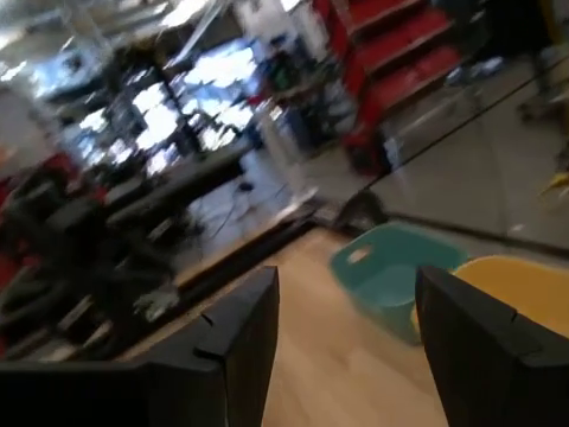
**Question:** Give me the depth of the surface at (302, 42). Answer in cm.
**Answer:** 448.5 centimeters

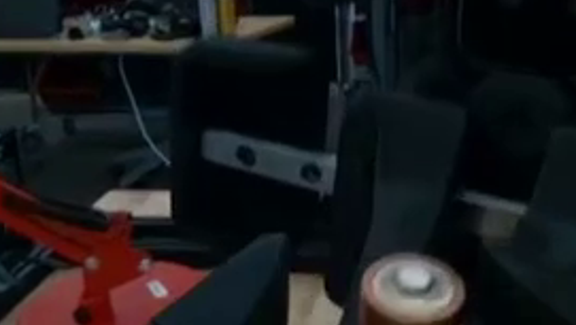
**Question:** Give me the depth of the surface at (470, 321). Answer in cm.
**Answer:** 11.6 centimeters

